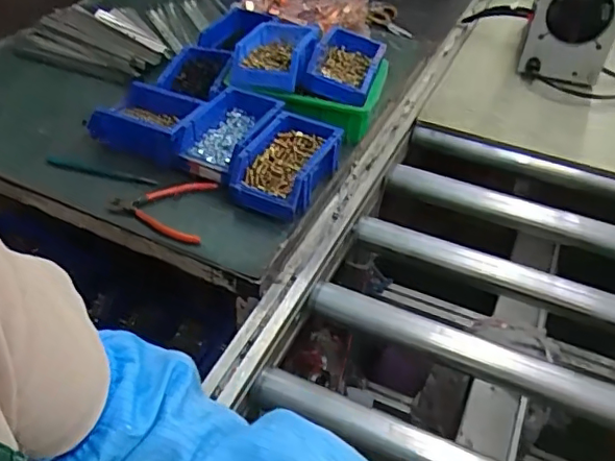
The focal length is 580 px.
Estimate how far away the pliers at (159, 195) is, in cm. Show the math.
Opposite edges: (108, 207), (218, 185)
Actual span across the view ≈ 15.5 cm
Span in pixels = √((218 − 108)² + (207 − 185)²) = 112 px
Distance = focal length × actual span ÷ span in pixels = 580 × 15.5 ÷ 112 = 80.3 cm
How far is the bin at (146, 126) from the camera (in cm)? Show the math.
Opposite edges: (87, 121), (175, 153)
Actual span across the view ≈ 14.3 cm
Span in pixels = √((175 − 87)² + (153 − 121)²) = 94 px
Distance = focal length × actual span ÷ span in pixels = 580 × 14.3 ÷ 94 = 88.2 cm
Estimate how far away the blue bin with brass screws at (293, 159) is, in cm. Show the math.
Opposite edges: (302, 116), (268, 216)
Actual span across the view ≈ 15.1 cm
Span in pixels = √((302 − 268)² + (216 − 116)²) = 106 px
Distance = focal length × actual span ÷ span in pixels = 580 × 15.1 ÷ 106 = 82.6 cm
